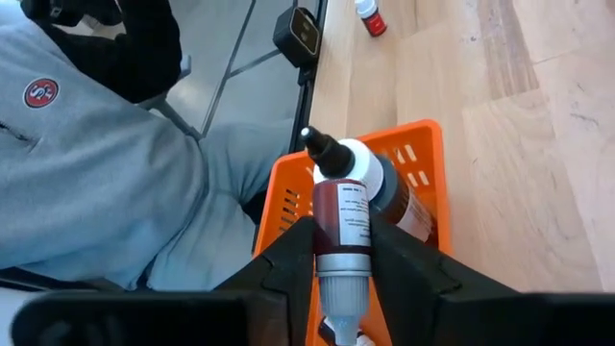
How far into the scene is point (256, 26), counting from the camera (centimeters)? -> 271.3
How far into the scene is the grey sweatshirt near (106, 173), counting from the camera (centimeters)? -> 57.1
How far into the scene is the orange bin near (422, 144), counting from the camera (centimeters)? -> 17.3
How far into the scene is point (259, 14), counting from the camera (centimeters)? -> 279.6
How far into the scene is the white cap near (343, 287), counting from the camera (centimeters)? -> 9.0
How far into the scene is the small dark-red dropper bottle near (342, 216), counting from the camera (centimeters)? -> 9.5
